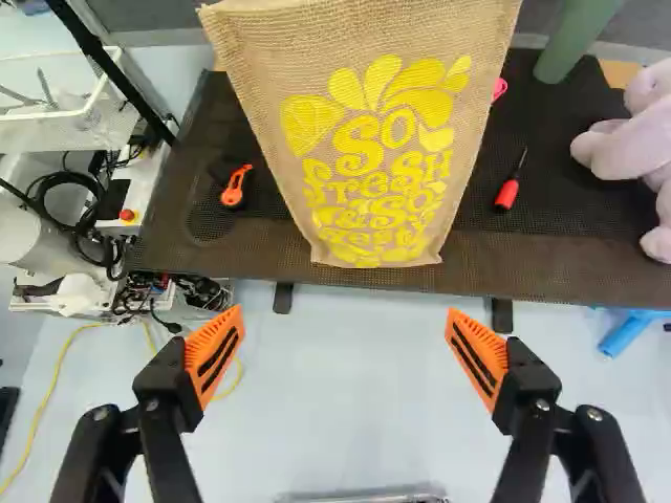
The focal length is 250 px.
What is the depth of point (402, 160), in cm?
24.2
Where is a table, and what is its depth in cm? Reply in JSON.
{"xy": [586, 275], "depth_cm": 41.1}
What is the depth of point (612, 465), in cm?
8.1
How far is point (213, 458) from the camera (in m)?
0.86
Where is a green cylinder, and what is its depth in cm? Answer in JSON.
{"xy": [574, 41], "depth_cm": 48.5}
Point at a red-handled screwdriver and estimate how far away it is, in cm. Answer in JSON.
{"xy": [507, 193], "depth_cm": 43.7}
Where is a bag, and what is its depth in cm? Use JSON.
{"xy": [376, 157], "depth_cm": 23.3}
